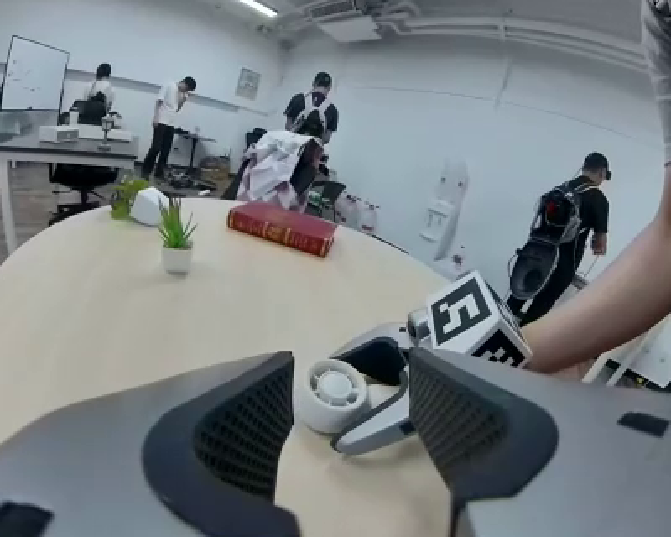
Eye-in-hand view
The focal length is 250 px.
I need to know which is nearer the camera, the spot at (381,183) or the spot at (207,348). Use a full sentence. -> Looking at the spot at (381,183) and the spot at (207,348), the camera sits closer to the spot at (207,348).
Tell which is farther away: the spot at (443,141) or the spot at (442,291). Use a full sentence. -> Of the spot at (443,141) and the spot at (442,291), the camera is farther from the spot at (443,141).
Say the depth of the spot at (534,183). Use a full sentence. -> The image puts the spot at (534,183) at a depth of 6.8 ft.
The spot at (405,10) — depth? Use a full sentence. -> Looking through the camera, the spot at (405,10) is about 6.7 ft away.
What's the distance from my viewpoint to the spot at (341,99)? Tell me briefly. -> The depth at the spot at (341,99) is 11.7 ft.
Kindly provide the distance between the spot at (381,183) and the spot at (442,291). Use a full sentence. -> Measured point to point, the spot at (381,183) and the spot at (442,291) are 10.8 ft apart.
